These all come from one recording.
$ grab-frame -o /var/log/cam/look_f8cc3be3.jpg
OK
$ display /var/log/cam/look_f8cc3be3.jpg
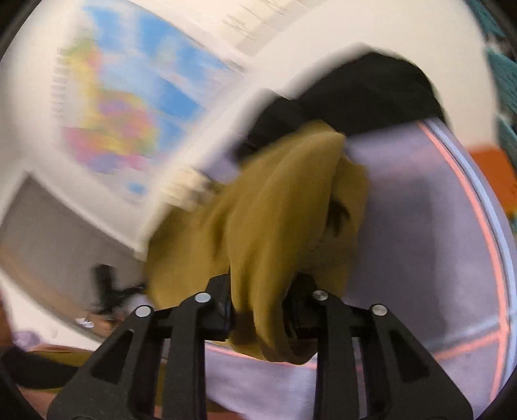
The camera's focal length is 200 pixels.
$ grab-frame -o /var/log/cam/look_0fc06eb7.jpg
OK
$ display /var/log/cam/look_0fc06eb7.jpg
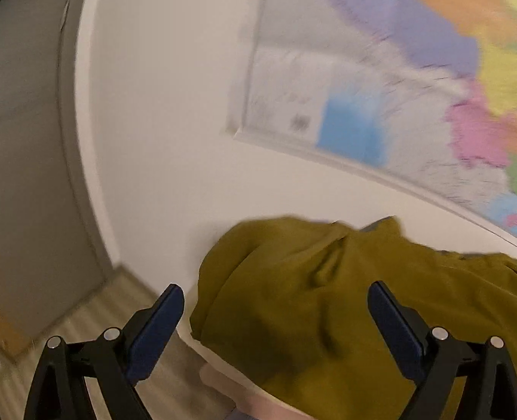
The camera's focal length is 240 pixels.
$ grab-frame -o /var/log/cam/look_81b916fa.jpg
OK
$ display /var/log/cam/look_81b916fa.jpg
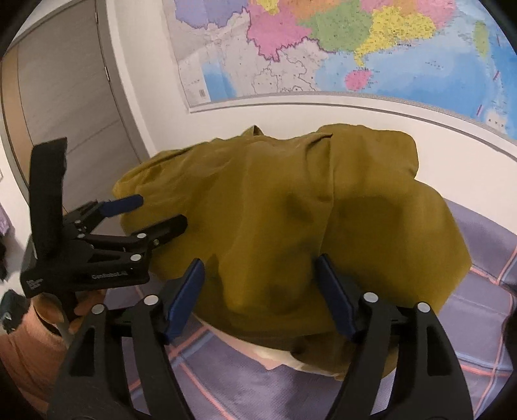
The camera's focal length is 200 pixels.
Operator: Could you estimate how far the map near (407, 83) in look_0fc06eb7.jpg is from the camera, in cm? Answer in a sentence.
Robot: The camera is separated from the map near (407, 83) in look_0fc06eb7.jpg by 24.1 cm.
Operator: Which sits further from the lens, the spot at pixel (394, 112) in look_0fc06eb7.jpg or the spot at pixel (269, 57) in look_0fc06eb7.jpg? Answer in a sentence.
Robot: For the spot at pixel (269, 57) in look_0fc06eb7.jpg versus the spot at pixel (394, 112) in look_0fc06eb7.jpg, the deeper object is the spot at pixel (269, 57) in look_0fc06eb7.jpg.
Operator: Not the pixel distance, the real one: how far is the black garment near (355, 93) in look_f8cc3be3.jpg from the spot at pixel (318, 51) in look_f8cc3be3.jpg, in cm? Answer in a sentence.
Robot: The segment joining the black garment near (355, 93) in look_f8cc3be3.jpg and the spot at pixel (318, 51) in look_f8cc3be3.jpg has a length of 18.4 cm.
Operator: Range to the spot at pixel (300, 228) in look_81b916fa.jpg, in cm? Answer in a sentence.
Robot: From the look of it, the spot at pixel (300, 228) in look_81b916fa.jpg is 11.1 cm from the camera.
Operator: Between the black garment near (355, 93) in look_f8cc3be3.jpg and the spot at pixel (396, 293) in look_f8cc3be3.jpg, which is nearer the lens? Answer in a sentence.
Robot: Of the two, the spot at pixel (396, 293) in look_f8cc3be3.jpg and the black garment near (355, 93) in look_f8cc3be3.jpg, the one nearest the camera is the spot at pixel (396, 293) in look_f8cc3be3.jpg.
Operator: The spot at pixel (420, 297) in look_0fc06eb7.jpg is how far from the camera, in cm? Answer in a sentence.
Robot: Looking through the camera, the spot at pixel (420, 297) in look_0fc06eb7.jpg is about 20.7 cm away.
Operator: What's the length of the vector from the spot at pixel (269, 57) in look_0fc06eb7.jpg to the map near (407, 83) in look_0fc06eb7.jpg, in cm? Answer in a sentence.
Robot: The actual distance between the spot at pixel (269, 57) in look_0fc06eb7.jpg and the map near (407, 83) in look_0fc06eb7.jpg is close to 22.3 cm.
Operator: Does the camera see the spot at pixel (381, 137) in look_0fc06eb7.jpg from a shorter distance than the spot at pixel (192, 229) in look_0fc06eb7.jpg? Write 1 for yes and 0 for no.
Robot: 1
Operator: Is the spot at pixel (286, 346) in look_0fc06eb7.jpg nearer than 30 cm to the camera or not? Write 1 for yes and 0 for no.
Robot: 1
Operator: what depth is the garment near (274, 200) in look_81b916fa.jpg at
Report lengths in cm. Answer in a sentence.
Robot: The distance from the camera to the garment near (274, 200) in look_81b916fa.jpg is 11.9 cm.
